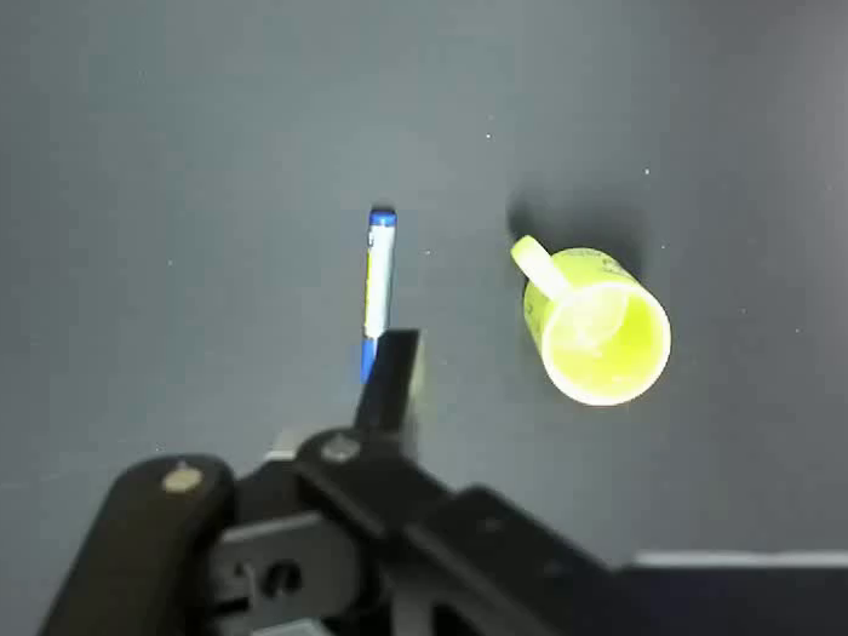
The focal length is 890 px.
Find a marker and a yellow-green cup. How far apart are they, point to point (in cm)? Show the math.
Marker: at (384, 219), depth: about 62.4 cm
Yellow-green cup: at (595, 316), depth: about 66.0 cm
Offset in the image plane: about 16.7 cm
Depth offset = 66.0 - 62.4 = 3.6 cm
Distance = sqrt(offset in the image plane^2 + depth offset^2) = sqrt(16.7^2 + 3.6^2) = 17.1 cm
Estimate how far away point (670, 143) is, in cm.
65.3
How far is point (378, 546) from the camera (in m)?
0.098
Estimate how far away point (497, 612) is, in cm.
8.2
